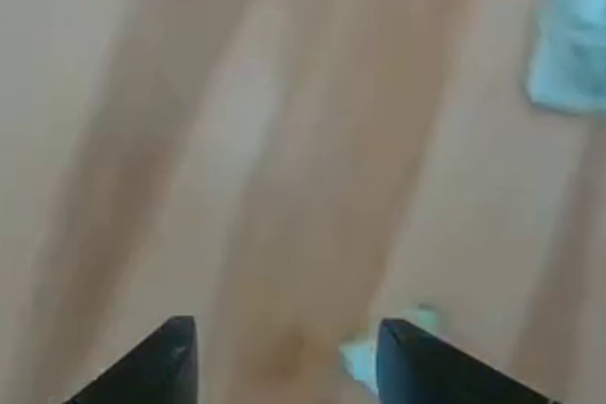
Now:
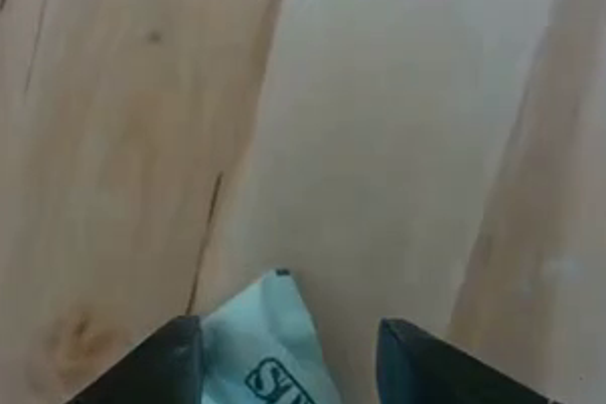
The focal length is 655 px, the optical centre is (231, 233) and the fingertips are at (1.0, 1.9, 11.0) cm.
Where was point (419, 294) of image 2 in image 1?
[498, 330]
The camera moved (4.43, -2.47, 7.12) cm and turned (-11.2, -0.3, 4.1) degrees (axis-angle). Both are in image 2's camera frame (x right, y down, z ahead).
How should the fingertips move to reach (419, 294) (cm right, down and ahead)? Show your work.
In image 1: (498, 330)
Lens distortion: small
With the camera's turn undone = (498, 330) rotated by (11.2, 0.3, -4.1) degrees = (502, 182)
Disparity in y = 182 - 294 = -112 px
Pixels from centre = 182 - 233 = -51 px
Depth = (focal length × move down - pixels from centre × move ahead) / disparity = (655 × (-2.47) - (-51) × 7.12) / (-112) = (-1617.85 - (-363.12)) / (-112) = -1254.73 / (-112) = 11.2 cm
Right of the camera = (x - centre x) × depth / focal length = (419 - 231) × 11.2 / 655 = 3.2 cm
Down from the camera = (y - centre y) × depth / focal length = (294 - 233) × 11.2 / 655 = 1.0 cm
Offset = (right, down, depth) - fingertips = (3.2, 1.0, 11.2) - (1.0, 1.9, 11.0) = (2.2, -0.9, 0.2) cm
Would closing now pinch that exact spot? maybe
